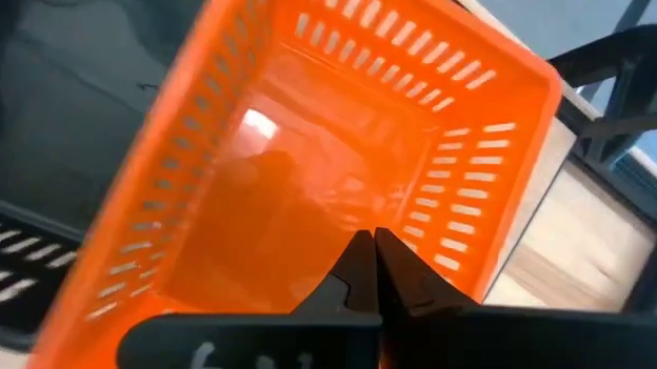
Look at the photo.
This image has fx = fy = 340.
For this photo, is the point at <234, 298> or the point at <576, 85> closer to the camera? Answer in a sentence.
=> The closer one is the point at <234, 298>.
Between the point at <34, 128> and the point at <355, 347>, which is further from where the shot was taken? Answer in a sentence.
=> The point at <34, 128> is the farther one.
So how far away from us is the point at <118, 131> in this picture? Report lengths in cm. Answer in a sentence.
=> That's 17.2 centimetres.
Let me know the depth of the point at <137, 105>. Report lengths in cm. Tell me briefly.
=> Estimated at 17.3 centimetres.
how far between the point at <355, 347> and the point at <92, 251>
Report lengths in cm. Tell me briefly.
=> Just about 9.0 centimetres.
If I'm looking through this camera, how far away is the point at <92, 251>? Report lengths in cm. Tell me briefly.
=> Depth: 9.3 centimetres.
